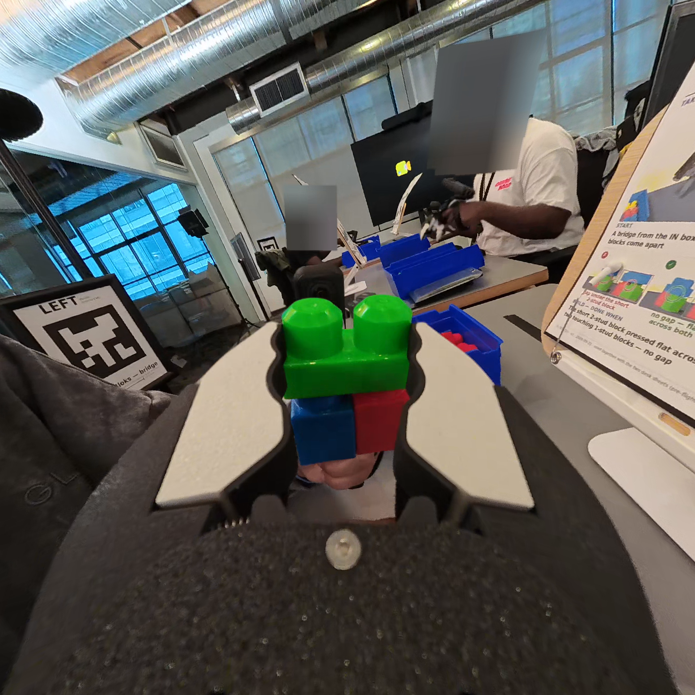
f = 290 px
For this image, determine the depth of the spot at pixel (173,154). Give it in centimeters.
413.0 centimeters from the camera.
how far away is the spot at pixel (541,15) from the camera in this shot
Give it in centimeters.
Around 377.5 centimeters.
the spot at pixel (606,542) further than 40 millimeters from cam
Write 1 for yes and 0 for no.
1
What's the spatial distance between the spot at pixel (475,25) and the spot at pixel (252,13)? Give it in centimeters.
That's roughly 303.9 centimeters.
